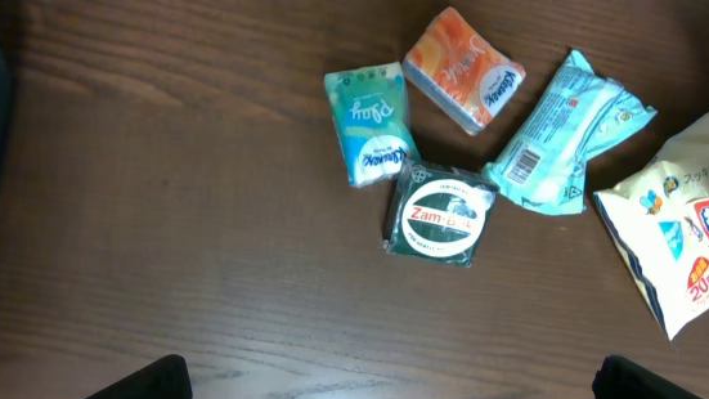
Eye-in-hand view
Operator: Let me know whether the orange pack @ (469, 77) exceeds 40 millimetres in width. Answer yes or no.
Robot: yes
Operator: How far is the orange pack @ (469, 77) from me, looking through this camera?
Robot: 28.3 centimetres
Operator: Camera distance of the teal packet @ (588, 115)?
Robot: 28.9 centimetres
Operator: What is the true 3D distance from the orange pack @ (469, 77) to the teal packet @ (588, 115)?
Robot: 8.8 centimetres
